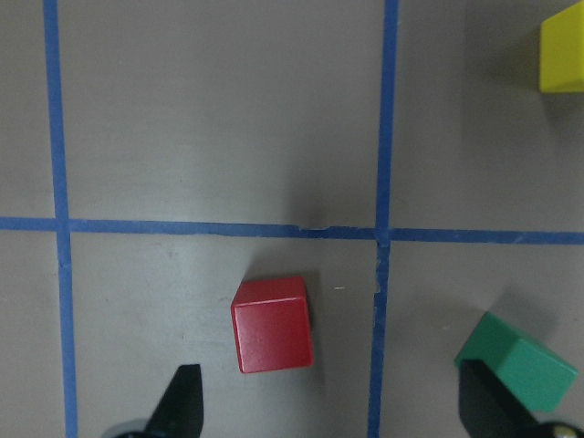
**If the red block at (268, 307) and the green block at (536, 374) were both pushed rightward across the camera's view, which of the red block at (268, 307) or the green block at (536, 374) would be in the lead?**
The green block.

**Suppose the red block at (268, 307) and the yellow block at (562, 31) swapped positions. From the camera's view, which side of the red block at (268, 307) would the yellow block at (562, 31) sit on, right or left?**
Left.

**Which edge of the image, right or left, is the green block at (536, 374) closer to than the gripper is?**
Right.

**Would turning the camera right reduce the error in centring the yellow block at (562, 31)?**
Yes.

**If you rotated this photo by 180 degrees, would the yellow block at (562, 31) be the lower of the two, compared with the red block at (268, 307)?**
Yes.

